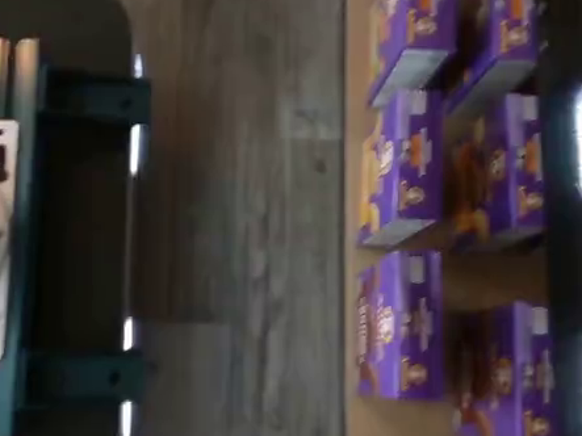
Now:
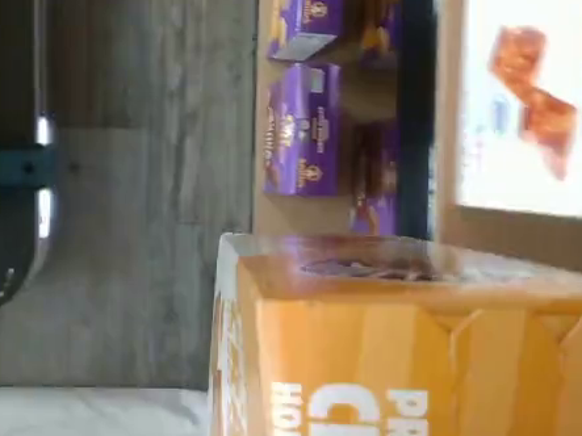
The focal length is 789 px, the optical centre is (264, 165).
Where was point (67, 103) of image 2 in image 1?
[149, 297]
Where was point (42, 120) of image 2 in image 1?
[128, 321]
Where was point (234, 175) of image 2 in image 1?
[323, 371]
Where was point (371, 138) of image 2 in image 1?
[475, 331]
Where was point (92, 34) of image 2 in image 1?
[175, 225]
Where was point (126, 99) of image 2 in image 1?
[209, 290]
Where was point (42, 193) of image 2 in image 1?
[126, 405]
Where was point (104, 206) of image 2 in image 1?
[185, 408]
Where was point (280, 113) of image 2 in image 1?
[375, 305]
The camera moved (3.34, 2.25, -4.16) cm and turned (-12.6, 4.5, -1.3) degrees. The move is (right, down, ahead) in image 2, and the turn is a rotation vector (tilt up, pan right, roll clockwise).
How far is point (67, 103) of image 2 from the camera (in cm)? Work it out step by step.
Same point in image 1: (149, 297)
Lens distortion: small
Corrected for the turn = (149, 297) rotated by (12.6, -4.5, 1.3) degrees = (85, 119)
Shift in x = 85 - 67 = 18 px
Pixels from centre = 85 - 264 = -179 px
Depth = (focal length * move right - pixels from centre * move ahead) / shift = (789 * 3.34 - (-179) * (-4.16)) / 18 = (2635.26 - 744.64) / 18 = 1890.62 / 18 = 105.0 cm
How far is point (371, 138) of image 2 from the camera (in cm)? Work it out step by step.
Same point in image 1: (475, 331)
Lens distortion: small
Corrected for the turn = (475, 331) rotated by (12.6, -4.5, 1.3) degrees = (404, 158)
Shift in x = 404 - 371 = 33 px
Pixels from centre = 404 - 264 = 140 px
Depth = (focal length * move right - pixels from centre * move ahead) / shift = (789 * 3.34 - 140 * (-4.16)) / 33 = (2635.26 - (-582.4)) / 33 = 3217.66 / 33 = 97.5 cm
